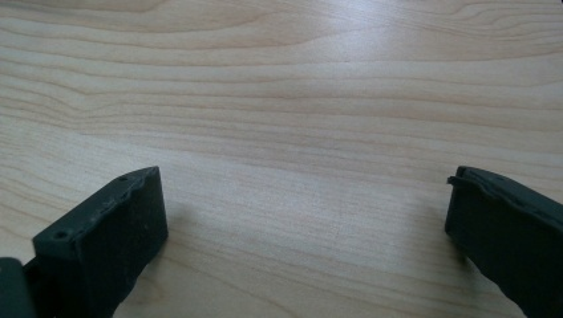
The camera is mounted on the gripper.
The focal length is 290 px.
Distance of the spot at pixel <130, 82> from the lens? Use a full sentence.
Seen from the camera, the spot at pixel <130, 82> lies at a depth of 124 millimetres.
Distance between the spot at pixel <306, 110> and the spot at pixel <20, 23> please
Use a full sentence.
The distance of the spot at pixel <306, 110> from the spot at pixel <20, 23> is about 148 millimetres.
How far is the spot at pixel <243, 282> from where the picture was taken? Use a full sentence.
In this image, the depth of the spot at pixel <243, 282> is roughly 88 millimetres.
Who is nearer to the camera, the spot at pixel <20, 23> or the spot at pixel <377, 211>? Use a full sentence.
For the spot at pixel <20, 23> versus the spot at pixel <377, 211>, closer to the camera is the spot at pixel <377, 211>.
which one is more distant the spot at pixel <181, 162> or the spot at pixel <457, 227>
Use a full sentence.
Seen from the camera, of the spot at pixel <181, 162> and the spot at pixel <457, 227> the further one is the spot at pixel <181, 162>.
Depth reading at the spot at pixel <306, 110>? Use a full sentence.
The spot at pixel <306, 110> lies at roughly 117 millimetres from the camera.
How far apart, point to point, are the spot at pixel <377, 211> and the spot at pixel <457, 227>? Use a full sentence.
The distance separating the spot at pixel <377, 211> and the spot at pixel <457, 227> is roughly 24 millimetres.
